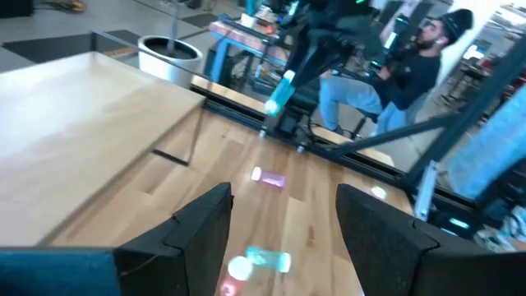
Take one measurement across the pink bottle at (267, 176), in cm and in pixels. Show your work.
Physical size ≈ 6.9 cm
Edge pixels: (253, 172), (284, 181)
Size in pixels = √((284 − 253)² + (181 − 172)²) = 32 px
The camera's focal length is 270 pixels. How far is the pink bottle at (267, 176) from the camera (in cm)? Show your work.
Distance from the camera = focal length × physical size / size in pixels = 270 × 6.9 / 32 = 58.2 cm
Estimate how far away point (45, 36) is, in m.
2.508
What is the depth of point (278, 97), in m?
0.354
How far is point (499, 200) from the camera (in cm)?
69.4
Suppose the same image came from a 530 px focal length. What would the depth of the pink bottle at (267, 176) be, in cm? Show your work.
Distance from the camera = focal length × physical size / size in pixels = 530 × 6.9 / 32 = 114.3 cm
